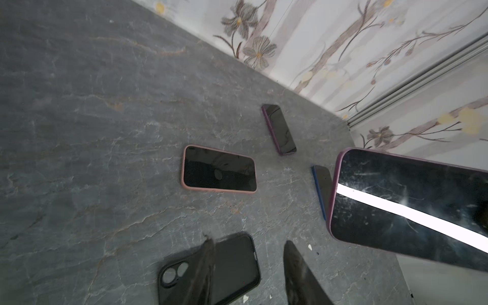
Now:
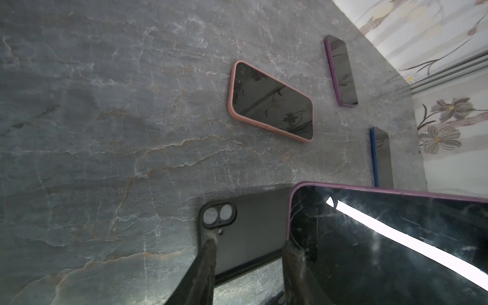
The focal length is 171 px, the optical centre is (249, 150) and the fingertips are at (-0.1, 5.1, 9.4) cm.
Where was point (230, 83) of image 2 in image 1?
[181, 163]
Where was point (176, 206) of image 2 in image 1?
[138, 274]
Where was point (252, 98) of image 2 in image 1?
[201, 169]
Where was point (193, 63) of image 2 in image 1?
[151, 155]
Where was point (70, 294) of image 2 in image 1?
out of view
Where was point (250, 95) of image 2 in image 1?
[199, 168]
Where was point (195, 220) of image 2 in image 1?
[156, 282]
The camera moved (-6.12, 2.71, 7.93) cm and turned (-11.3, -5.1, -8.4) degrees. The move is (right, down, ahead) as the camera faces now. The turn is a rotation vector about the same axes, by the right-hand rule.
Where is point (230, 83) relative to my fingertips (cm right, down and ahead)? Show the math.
In image 1: (181, 163)
Lens distortion: small, but non-square pixels can throw off triangulation
Depth ≈ 21.2 cm
Right of the camera ≈ -2.4 cm
Down from the camera ≈ -7.8 cm
From the fingertips = (right, down, depth) - fingertips = (-2.4, -7.8, 21.2) - (-0.1, 5.1, 9.4) = (-2.3, -12.9, 11.8) cm
Between the fingers? no
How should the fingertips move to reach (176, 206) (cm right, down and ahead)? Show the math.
In image 1: (138, 274)
Lens distortion: small
Corrected for the turn = (138, 274) rotated by (11.3, 5.1, 8.4) degrees = (156, 211)
Shift in x = 156 - 176 = -20 px
Pixels from centre = 156 - 249 = -93 px
Depth = (focal length × move right - pixels from centre × move ahead) / shift = (171 × (-6.12) - (-93) × 7.93) / (-20) = (-1046.52 - (-737.49)) / (-20) = -309.03 / (-20) = 15.5 cm
Right of the camera ≈ -6.7 cm
Down from the camera ≈ 4.7 cm
From the fingertips = (right, down, depth) - fingertips = (-6.7, 4.7, 15.5) - (-0.1, 5.1, 9.4) = (-6.6, -0.4, 6.1) cm
Between the fingers? no
